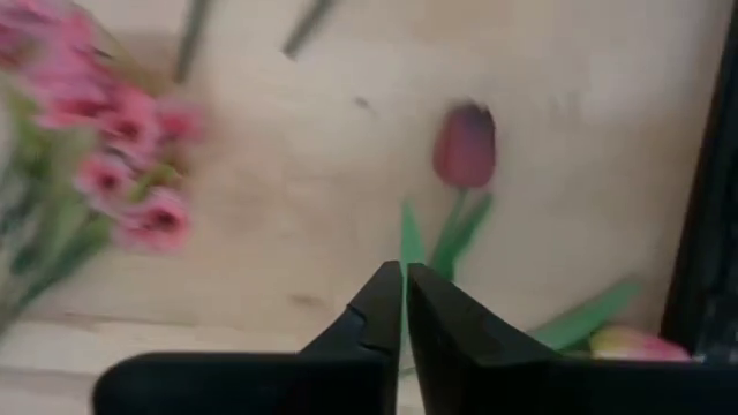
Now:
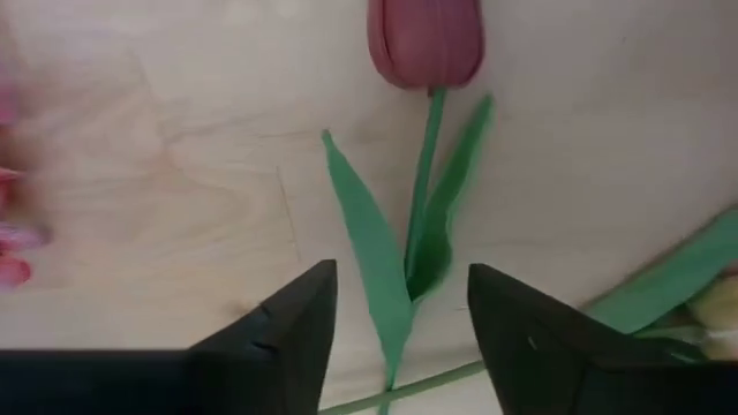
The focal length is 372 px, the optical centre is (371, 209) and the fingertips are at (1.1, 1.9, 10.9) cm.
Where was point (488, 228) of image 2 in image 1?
[478, 275]
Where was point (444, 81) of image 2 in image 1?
[470, 183]
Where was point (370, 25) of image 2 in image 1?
[436, 149]
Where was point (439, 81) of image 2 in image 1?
[467, 183]
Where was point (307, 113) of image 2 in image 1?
[380, 182]
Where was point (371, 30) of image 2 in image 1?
[436, 152]
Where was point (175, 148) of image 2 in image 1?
[292, 183]
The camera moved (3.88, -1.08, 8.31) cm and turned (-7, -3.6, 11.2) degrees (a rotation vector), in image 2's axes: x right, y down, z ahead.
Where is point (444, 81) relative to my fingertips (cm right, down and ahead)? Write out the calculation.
Match in image 1: (470, 183)
Lens distortion: small
With the camera's turn undone = (470, 183) rotated by (7, 3.6, -11.2) degrees = (486, 114)
Shift in x = 486 - 444 = 42 px
Pixels from centre = 486 - 371 = 115 px
Depth = (focal length · move right - pixels from centre · move ahead) / shift = (372 · 3.88 - 115 · 8.31) / 42 = (1443.36 - 955.65) / 42 = 487.71 / 42 = 11.6 cm
Right of the camera = (x - centre x) · depth / focal length = (444 - 371) · 11.6 / 372 = 2.3 cm
Down from the camera = (y - centre y) · depth / focal length = (81 - 209) · 11.6 / 372 = -4.0 cm
Offset = (right, down, depth) - fingertips = (2.3, -4.0, 11.6) - (1.1, 1.9, 10.9) = (1.2, -5.9, 0.7) cm
If I closed now, would that point be between the fingertips? no
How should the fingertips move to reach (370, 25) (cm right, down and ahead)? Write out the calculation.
Match in image 1: (436, 149)
Lens distortion: small
With the camera's turn undone = (436, 149) rotated by (7, 3.6, -11.2) degrees = (445, 86)
Shift in x = 445 - 370 = 75 px
Pixels from centre = 445 - 371 = 74 px
Depth = (focal length · move right - pixels from centre · move ahead) / shift = (372 · 3.88 - 74 · 8.31) / 75 = (1443.36 - 614.94) / 75 = 828.42 / 75 = 11.0 cm
Right of the camera = (x - centre x) · depth / focal length = (370 - 371) · 11.0 / 372 = 0.0 cm
Down from the camera = (y - centre y) · depth / focal length = (25 - 209) · 11.0 / 372 = -5.4 cm
Offset = (right, down, depth) - fingertips = (0.0, -5.4, 11.0) - (1.1, 1.9, 10.9) = (-1.1, -7.3, 0.1) cm
If I closed now, would that point be between the fingertips? no
